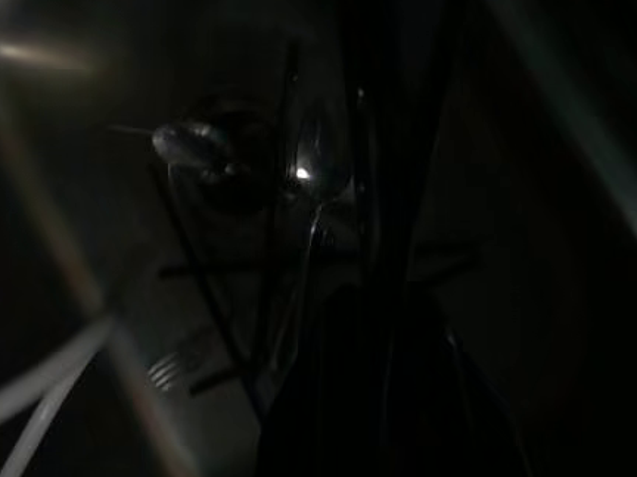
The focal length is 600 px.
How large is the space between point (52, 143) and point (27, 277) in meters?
0.106

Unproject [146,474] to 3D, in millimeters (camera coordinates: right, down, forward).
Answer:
(-113, 155, 391)

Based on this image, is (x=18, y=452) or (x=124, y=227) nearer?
(x=18, y=452)

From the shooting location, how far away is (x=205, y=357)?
1.366ft

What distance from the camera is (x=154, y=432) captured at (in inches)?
16.19

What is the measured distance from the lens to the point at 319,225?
386 mm

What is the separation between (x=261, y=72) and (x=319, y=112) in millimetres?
51

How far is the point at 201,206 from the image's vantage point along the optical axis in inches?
16.56

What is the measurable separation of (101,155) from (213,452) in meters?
0.232

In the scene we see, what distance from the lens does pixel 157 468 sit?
0.399 meters

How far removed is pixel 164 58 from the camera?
428 mm

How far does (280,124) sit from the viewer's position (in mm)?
396

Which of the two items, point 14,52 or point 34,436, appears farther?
point 14,52

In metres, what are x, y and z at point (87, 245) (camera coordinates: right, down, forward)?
(-0.174, 0.005, 0.448)

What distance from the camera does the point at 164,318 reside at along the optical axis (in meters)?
0.430

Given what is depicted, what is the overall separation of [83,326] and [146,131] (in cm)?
14.8
